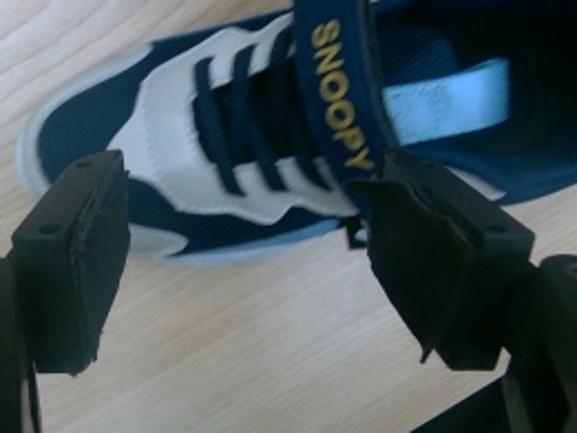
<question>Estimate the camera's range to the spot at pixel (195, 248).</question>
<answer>17.1cm.</answer>
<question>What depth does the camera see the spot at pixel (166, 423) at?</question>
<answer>21.3cm.</answer>
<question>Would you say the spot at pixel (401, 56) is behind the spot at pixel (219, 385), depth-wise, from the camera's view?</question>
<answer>No.</answer>
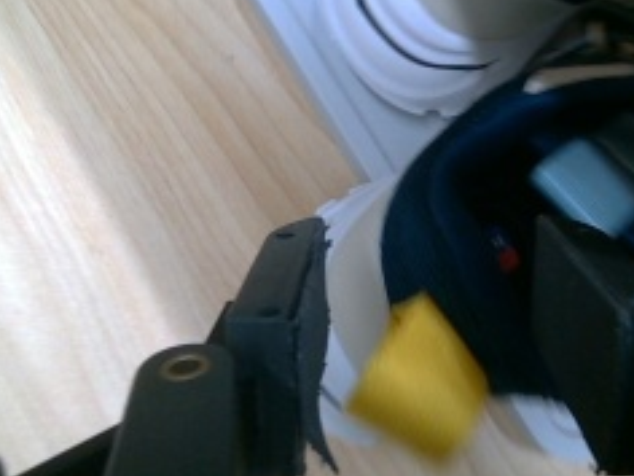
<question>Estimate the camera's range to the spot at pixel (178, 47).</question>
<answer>22.3cm.</answer>
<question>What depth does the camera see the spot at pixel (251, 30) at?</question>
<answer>22.7cm.</answer>
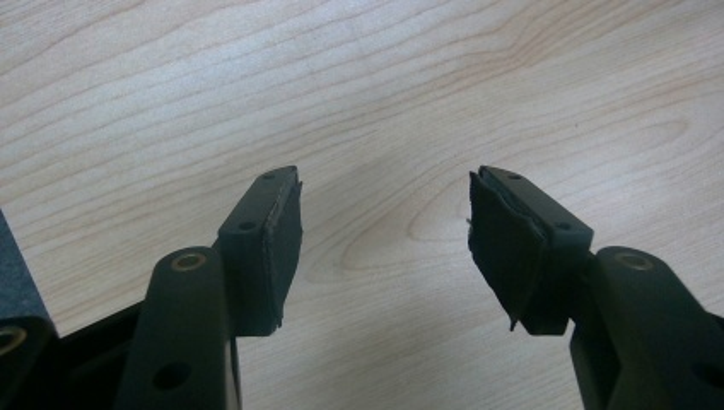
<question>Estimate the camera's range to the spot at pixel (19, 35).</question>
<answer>14.7cm.</answer>
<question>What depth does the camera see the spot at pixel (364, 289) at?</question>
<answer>15.3cm.</answer>
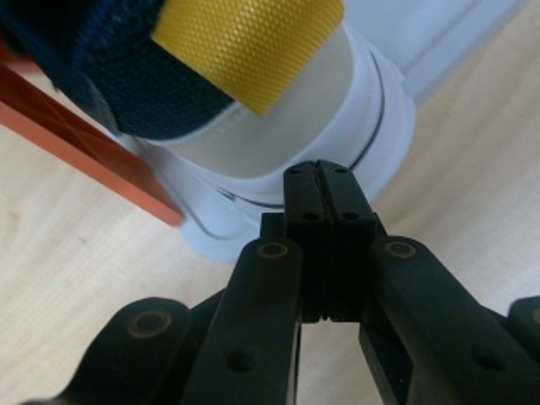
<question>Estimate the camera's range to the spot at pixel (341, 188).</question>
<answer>9.7cm.</answer>
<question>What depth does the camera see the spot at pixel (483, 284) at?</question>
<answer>13.1cm.</answer>
